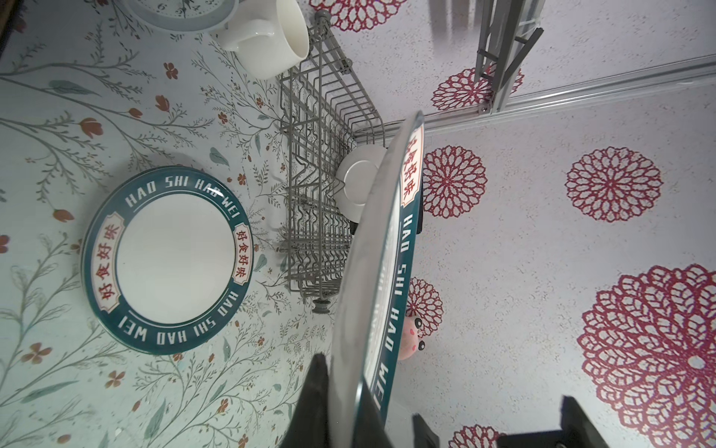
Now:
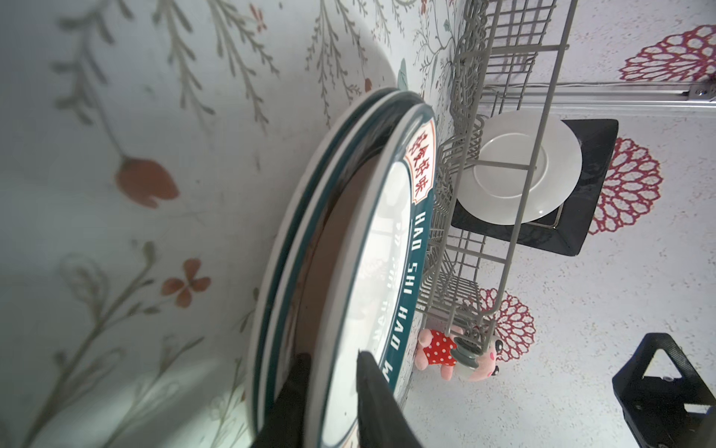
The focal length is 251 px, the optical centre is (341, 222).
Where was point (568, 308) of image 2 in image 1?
[458, 277]
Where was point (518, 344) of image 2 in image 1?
[434, 317]
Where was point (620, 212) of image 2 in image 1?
[468, 196]
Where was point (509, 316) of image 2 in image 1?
[422, 296]
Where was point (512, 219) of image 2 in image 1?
hidden
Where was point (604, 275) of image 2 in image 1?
[472, 245]
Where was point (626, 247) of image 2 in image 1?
[479, 221]
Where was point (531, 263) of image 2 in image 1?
[426, 249]
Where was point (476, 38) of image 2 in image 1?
[303, 113]
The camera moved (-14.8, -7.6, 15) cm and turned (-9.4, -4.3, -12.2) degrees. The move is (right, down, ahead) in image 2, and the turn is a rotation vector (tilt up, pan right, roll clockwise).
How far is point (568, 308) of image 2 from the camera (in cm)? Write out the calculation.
In image 1: (458, 277)
Lens distortion: small
Corrected for the turn = (458, 277) rotated by (9.4, 4.3, 12.2) degrees = (467, 262)
Parallax in x = 467 - 568 = -101 px
Pixels from centre = 467 - 341 = 126 px
Depth = (focal length × move right - pixels from centre × move ahead) / parallax = (251 × (-14.8) - 126 × 15) / (-101) = (-3714.8 - 1890) / (-101) = -5604.8 / (-101) = 55.5 cm
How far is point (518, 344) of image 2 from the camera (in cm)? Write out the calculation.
In image 1: (434, 317)
Lens distortion: small
Corrected for the turn = (434, 317) rotated by (9.4, 4.3, 12.2) degrees = (433, 293)
Parallax in x = 433 - 518 = -85 px
Pixels from centre = 433 - 341 = 92 px
Depth = (focal length × move right - pixels from centre × move ahead) / parallax = (251 × (-14.8) - 92 × 15) / (-85) = (-3714.8 - 1380) / (-85) = -5094.8 / (-85) = 59.9 cm
